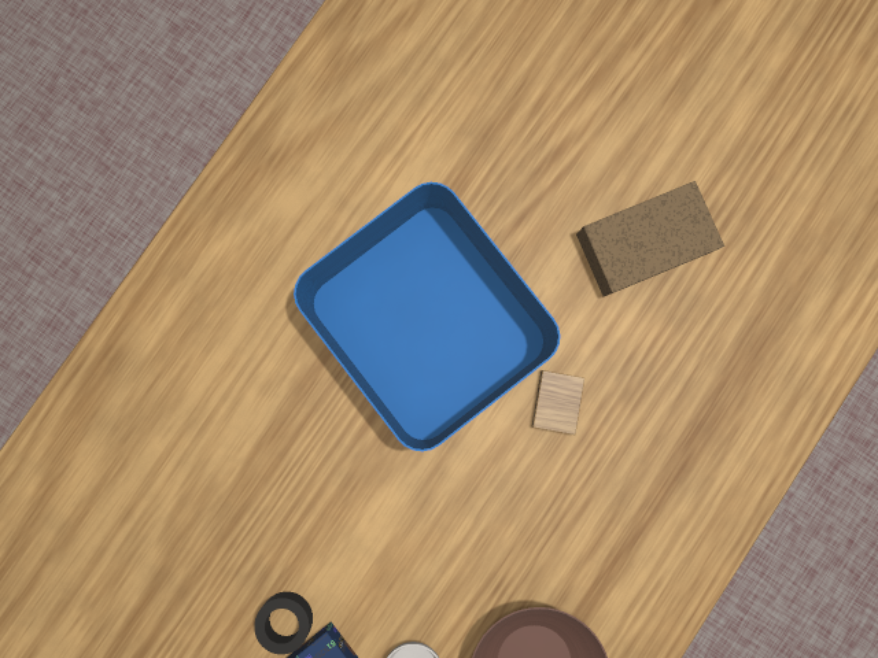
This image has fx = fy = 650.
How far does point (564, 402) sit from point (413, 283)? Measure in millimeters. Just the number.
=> 188
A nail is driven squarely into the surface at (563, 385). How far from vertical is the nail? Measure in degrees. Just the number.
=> 0
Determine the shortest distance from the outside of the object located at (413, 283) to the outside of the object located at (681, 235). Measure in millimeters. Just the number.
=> 70
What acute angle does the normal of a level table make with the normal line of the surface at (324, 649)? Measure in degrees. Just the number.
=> 0
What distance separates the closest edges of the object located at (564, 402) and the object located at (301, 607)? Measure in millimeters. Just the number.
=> 274
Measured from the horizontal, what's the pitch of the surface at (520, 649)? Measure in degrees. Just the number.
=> 0
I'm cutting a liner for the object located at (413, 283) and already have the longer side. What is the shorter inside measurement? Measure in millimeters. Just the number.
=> 167
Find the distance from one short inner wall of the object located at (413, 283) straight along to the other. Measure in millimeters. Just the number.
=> 187
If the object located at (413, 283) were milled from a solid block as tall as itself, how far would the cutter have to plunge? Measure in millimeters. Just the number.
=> 82
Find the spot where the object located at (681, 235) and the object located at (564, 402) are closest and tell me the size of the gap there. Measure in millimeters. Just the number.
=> 83
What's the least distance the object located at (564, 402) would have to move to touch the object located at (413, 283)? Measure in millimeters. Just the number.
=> 10
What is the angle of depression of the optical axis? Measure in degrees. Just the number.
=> 86
